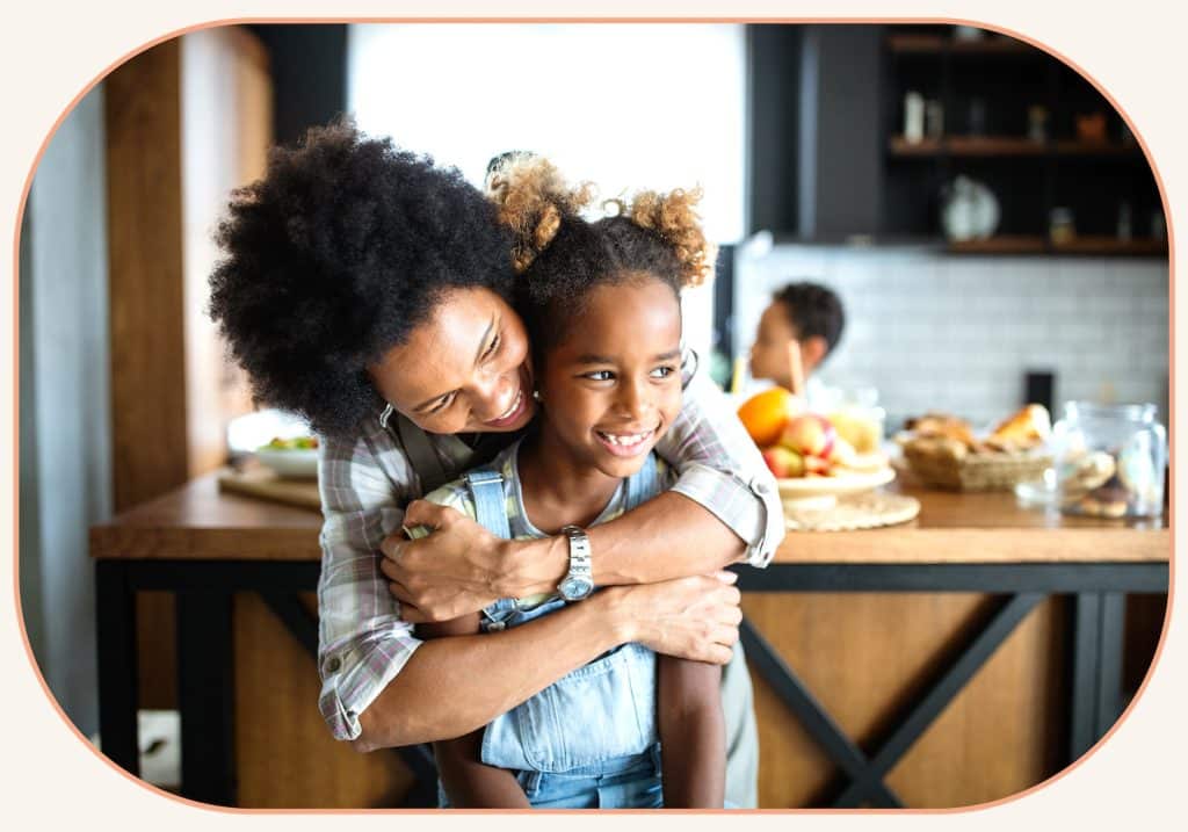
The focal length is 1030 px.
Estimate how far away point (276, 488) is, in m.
1.471
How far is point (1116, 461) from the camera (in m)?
1.279
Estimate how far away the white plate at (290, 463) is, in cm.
152.1
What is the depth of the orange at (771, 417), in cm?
132.0
